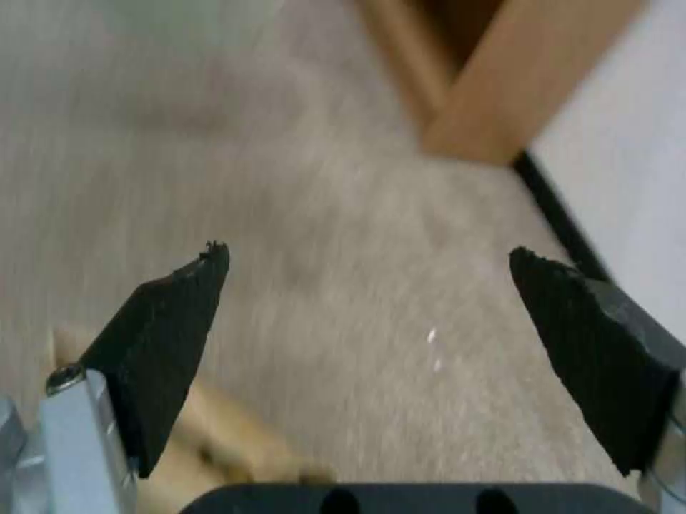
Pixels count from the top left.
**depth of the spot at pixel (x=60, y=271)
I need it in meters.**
0.266 m

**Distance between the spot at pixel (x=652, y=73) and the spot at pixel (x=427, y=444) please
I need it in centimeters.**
66.0 cm

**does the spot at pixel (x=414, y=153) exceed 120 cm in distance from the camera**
no

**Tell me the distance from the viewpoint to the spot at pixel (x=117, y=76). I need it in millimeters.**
378 mm

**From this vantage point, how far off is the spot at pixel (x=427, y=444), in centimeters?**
35.4 cm

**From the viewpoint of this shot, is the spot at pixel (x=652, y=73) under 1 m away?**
yes

